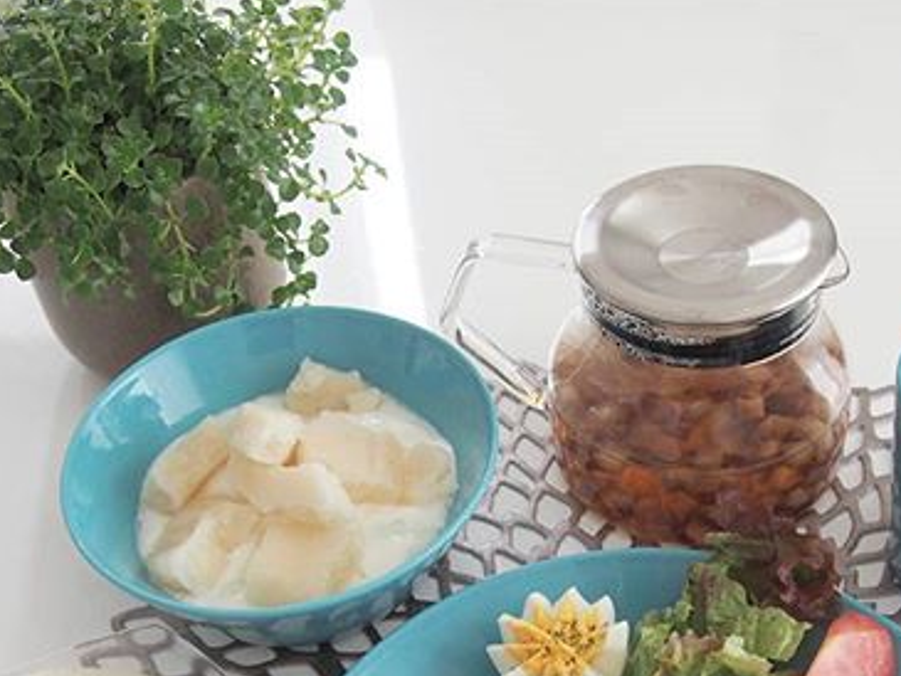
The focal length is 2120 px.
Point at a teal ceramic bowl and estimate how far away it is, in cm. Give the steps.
Position in the image: (250, 376)
Edge pixels: (62, 494), (487, 395)
Size in pixels = sqrt((487 - 62)^2 + (494 - 395)^2) = 436 px
Actual size: about 14.5 cm
Distance = focal length * actual size / size in pixels = 2120 * 14.5 / 436 = 70.5 cm
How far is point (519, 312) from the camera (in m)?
0.797
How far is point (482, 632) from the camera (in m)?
0.657
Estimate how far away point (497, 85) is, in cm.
91.7
